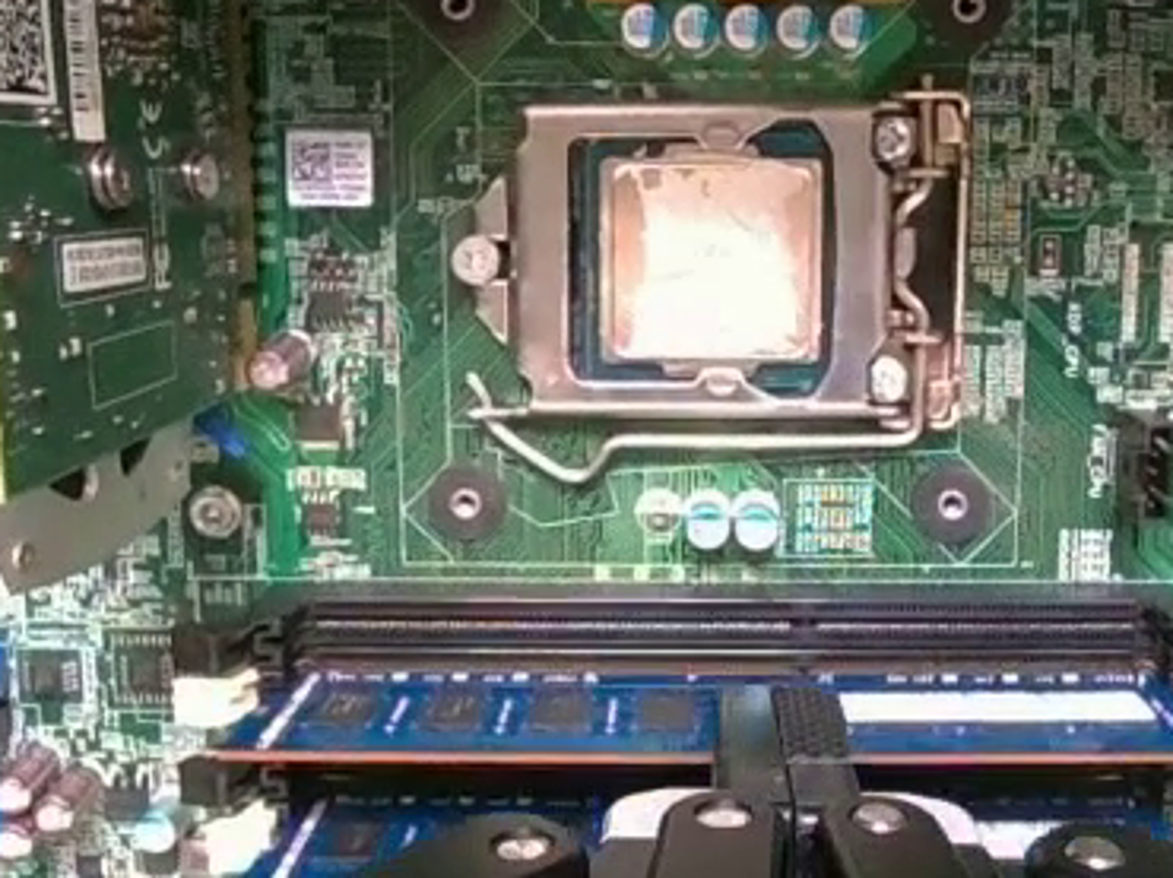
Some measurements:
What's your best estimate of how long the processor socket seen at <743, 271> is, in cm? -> around 7.3 cm
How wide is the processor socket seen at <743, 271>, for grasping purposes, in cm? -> around 5.1 cm
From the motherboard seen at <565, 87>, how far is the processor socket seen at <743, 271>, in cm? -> around 3.8 cm
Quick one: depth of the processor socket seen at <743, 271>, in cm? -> around 18.5 cm
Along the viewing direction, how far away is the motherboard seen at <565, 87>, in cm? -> around 18.6 cm
